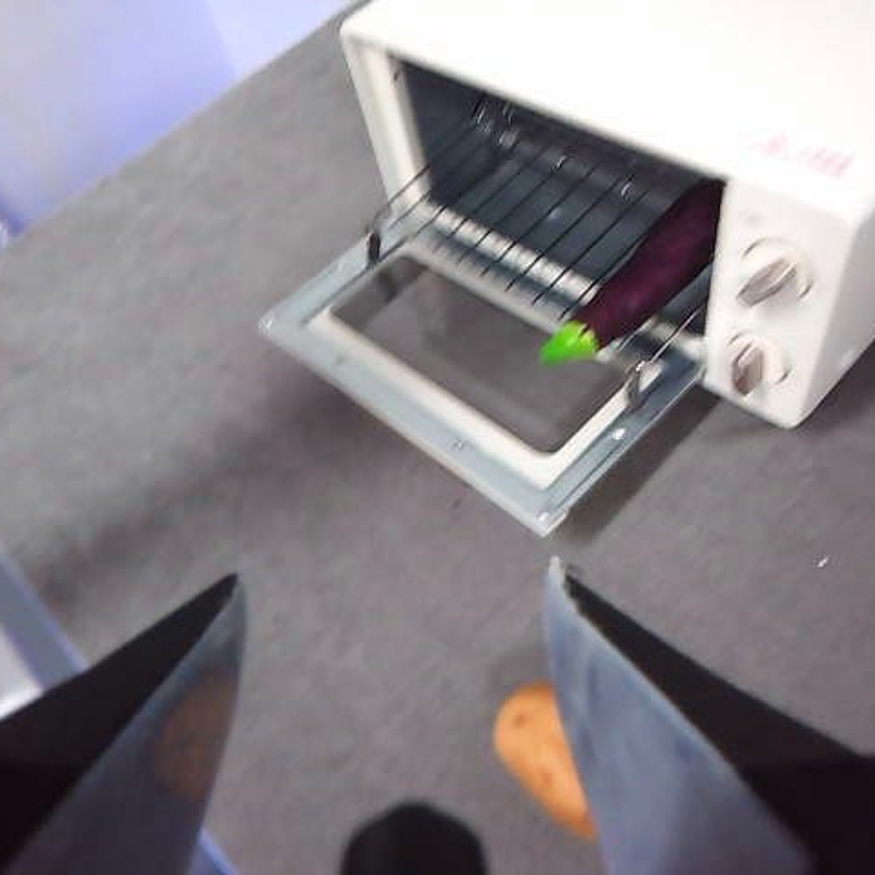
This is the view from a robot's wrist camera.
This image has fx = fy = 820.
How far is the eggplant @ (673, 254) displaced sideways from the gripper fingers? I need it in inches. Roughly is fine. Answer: 6 right
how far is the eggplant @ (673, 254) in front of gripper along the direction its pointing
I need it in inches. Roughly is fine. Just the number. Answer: 15
